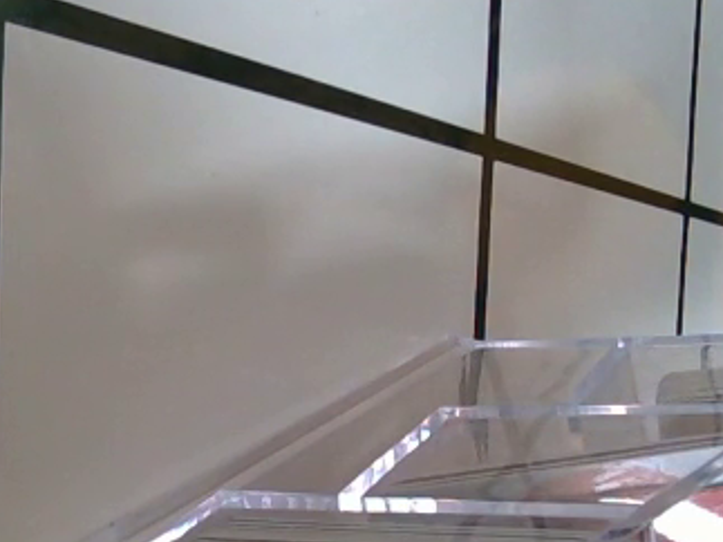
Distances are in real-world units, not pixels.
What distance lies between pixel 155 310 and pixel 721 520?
7.1 centimetres

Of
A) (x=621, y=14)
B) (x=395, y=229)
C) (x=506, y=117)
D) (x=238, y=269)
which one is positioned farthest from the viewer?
(x=621, y=14)

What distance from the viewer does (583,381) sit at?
0.479 feet

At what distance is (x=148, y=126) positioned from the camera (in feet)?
0.35

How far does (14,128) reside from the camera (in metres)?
0.09

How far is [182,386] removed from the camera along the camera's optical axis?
112 mm

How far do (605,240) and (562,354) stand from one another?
53 mm

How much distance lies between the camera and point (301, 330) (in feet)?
0.42

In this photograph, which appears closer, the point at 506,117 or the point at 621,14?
the point at 506,117

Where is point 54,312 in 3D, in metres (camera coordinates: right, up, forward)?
(-0.035, -0.005, 0.097)

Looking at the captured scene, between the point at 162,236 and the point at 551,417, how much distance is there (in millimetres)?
62

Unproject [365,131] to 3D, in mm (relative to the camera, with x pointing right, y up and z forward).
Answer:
(0, 21, 142)

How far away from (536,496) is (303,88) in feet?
0.21

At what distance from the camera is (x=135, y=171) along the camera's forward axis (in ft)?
0.35

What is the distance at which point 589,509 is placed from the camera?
102 mm

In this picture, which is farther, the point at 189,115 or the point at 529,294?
the point at 529,294

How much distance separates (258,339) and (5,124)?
46 millimetres

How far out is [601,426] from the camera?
125 millimetres

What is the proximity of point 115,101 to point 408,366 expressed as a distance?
69mm

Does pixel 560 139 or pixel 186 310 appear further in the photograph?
pixel 560 139

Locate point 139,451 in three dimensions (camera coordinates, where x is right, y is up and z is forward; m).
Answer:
(-0.028, -0.022, 0.106)

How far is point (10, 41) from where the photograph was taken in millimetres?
94

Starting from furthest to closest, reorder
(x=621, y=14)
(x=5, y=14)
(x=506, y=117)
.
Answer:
(x=621, y=14)
(x=506, y=117)
(x=5, y=14)
